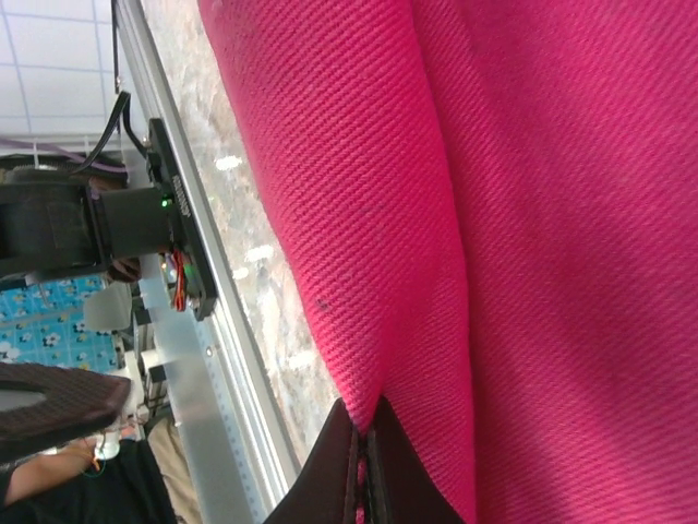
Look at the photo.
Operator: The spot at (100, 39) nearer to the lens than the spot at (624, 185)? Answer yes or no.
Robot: No.
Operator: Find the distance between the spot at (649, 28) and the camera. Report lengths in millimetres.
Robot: About 71 millimeters.
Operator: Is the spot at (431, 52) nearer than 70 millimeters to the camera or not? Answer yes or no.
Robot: No.
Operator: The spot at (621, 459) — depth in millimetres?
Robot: Estimated at 88 millimeters.
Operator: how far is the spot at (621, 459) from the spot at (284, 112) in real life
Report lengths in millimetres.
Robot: Somewhere around 97 millimeters.
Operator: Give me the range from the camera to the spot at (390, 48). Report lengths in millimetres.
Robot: Close to 78 millimeters.
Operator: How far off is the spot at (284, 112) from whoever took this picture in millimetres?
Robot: Around 79 millimeters.
